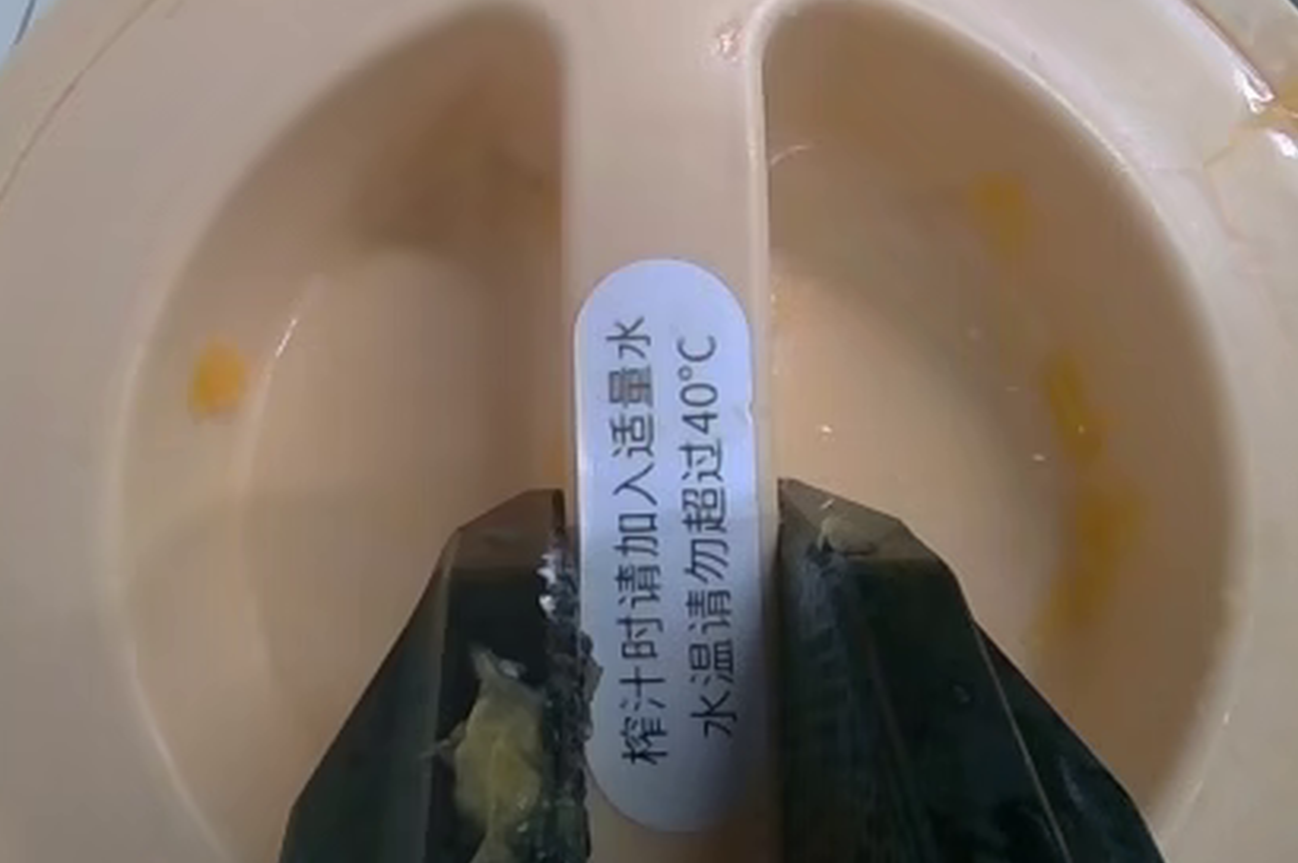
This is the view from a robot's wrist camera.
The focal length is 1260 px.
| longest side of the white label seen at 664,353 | 4.2 cm |
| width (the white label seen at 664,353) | 1.3 cm |
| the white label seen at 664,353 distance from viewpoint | 9.5 cm |
